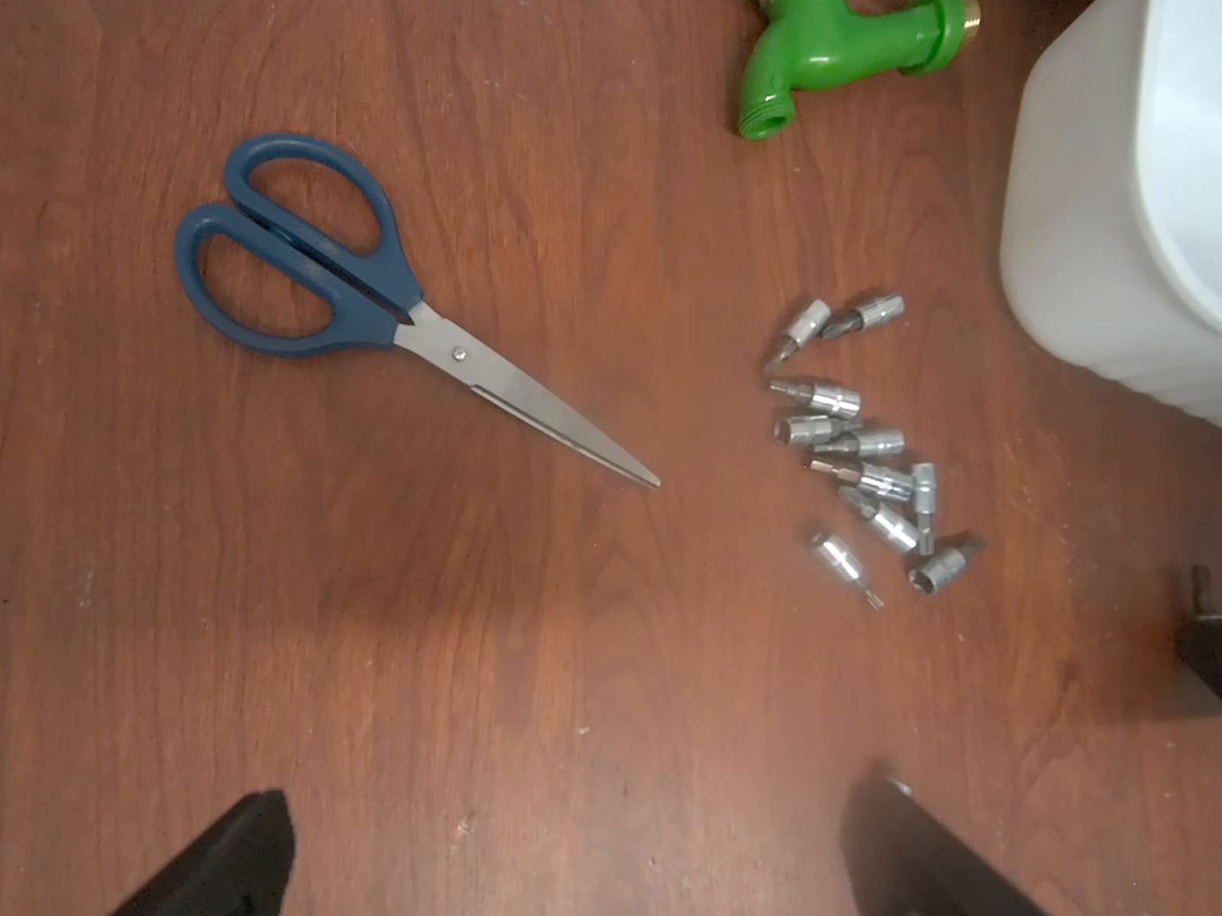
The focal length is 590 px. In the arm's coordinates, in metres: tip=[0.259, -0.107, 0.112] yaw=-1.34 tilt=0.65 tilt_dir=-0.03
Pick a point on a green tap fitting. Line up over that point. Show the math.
Green tap fitting: at (831, 23)
Spot straight below the gripper: (516, 683)
Offset right in the picture ≈ 0.110 m
Offset up in the picture ≈ 0.219 m
Picture right, in the arm's axes = (cos(yaw), sin(yaw)) = (cos(-1.34), sin(-1.34)) = (0.229, -0.973)
Picture up, in the arm's axes = (-sin(yaw), cos(yaw)) = (0.973, 0.229)
Move = offset right × picture right + offset up × picture up = 0.110 × (0.229, -0.973) + 0.219 × (0.973, 0.229) = (0.238, -0.057) m
Target = tip + move = (0.259, -0.107) + (0.238, -0.057) = (0.497, -0.164) m
Length of the move = √(0.238² + (-0.057)²) = 0.245 m
Lined up to begin with (within 0.02 m)? 0.245 ≥ 0.02, so no
